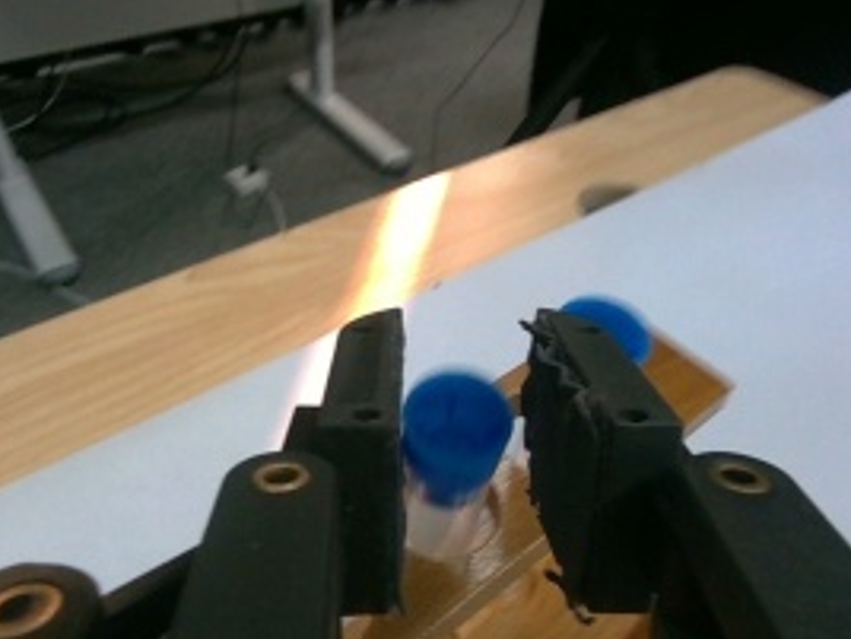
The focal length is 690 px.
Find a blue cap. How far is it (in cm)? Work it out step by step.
Position in the image: (455, 408)
Edges: (458, 373), (458, 503)
Size in pixels = 503 − 373 = 130 px
Real size ≈ 1.8 cm
Depth = focal length × real size / size in pixels = 690 × 1.8 / 130 = 9.6 cm
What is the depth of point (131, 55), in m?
1.914
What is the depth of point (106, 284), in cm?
125.5
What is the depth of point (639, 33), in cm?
136.9
